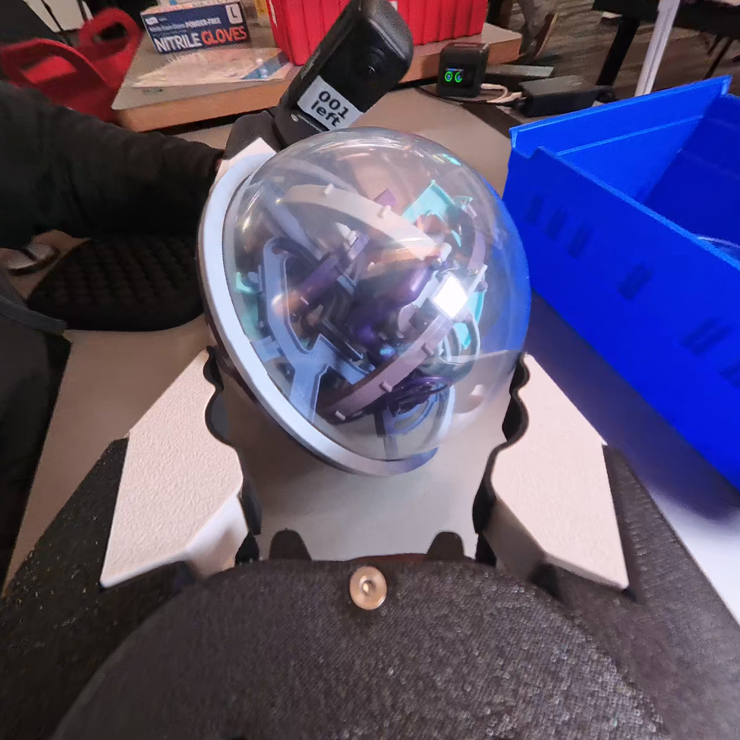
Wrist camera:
From where the picture was taken, the surface at [579, 374] is about 22.9cm away.
Along the camera's viewing axis, the surface at [706, 268] is 15.1cm out.
Measured from the camera, the farther of the surface at [46, 383] and the surface at [166, 22] is the surface at [166, 22].
